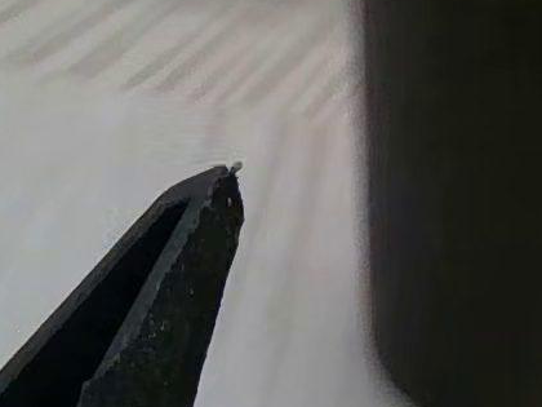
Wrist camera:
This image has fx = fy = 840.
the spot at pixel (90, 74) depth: 33.7 cm
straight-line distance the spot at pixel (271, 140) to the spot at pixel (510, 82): 17.6 cm
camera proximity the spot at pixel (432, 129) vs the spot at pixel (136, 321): the spot at pixel (136, 321)
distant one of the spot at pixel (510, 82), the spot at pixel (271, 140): the spot at pixel (271, 140)
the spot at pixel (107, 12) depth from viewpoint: 37.6 cm
